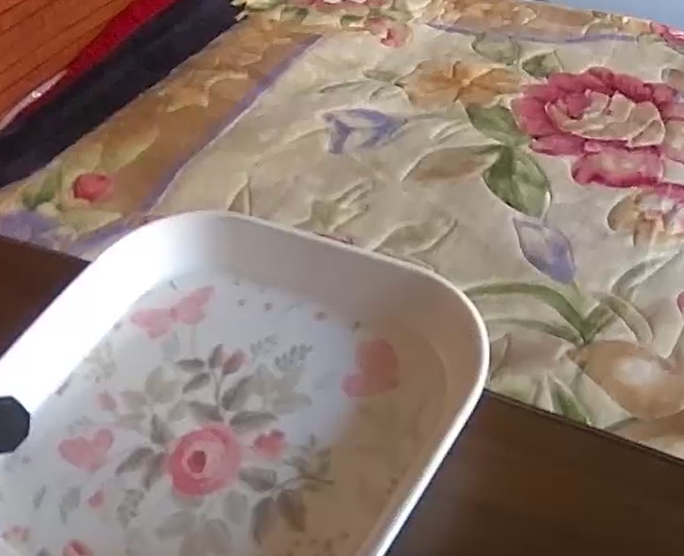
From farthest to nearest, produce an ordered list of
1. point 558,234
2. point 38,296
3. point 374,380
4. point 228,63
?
point 228,63
point 558,234
point 38,296
point 374,380

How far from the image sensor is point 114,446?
0.208 metres

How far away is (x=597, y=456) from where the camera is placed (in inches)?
7.31

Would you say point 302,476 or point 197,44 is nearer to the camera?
point 302,476

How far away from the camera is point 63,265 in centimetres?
28.6

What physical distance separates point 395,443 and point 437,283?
0.167ft

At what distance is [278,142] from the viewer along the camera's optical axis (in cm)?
80.6

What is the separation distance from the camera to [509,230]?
0.673 metres

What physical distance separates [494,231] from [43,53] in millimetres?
677

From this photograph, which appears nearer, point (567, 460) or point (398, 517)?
point (398, 517)

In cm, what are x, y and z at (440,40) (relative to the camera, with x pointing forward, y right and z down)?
(99.7, 14.4, -36.0)

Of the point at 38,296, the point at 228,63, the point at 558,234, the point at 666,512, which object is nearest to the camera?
the point at 666,512

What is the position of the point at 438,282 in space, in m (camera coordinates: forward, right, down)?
(0.212, 0.029, 0.001)

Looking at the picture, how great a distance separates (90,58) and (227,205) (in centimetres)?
39.7

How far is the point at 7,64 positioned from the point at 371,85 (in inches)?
19.43

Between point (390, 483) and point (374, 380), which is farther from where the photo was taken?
point (374, 380)

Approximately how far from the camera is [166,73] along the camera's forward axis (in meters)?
0.937

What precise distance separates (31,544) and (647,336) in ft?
1.716

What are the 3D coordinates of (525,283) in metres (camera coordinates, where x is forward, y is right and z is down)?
(0.624, 0.168, 0.002)

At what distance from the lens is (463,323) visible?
0.202 m

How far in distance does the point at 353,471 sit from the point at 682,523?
95 mm

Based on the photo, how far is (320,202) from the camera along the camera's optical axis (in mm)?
732

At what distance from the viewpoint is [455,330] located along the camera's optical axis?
20.4 centimetres
